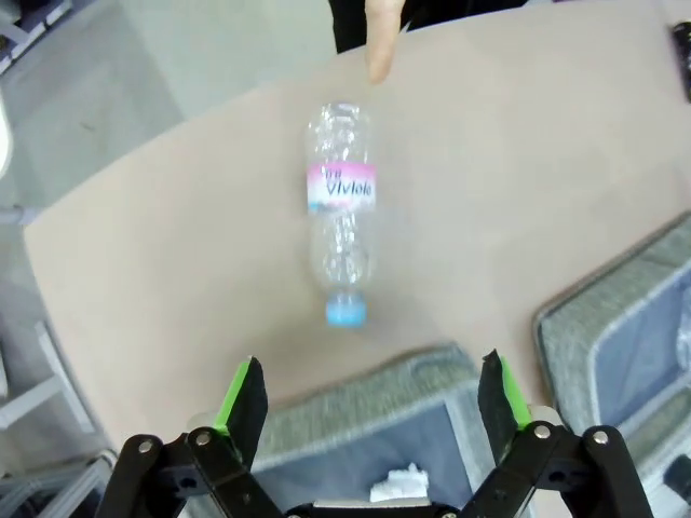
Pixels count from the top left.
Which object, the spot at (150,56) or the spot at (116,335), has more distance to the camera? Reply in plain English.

The spot at (150,56) is deeper.

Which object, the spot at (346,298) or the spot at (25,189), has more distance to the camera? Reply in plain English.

The spot at (25,189) is deeper.

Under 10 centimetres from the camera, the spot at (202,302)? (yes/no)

No

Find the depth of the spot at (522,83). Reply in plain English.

About 32.3 centimetres from the camera.

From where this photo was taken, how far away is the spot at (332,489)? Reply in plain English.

About 35.1 centimetres.

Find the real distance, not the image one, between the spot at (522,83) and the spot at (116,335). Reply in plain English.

I'd say 46.5 centimetres.

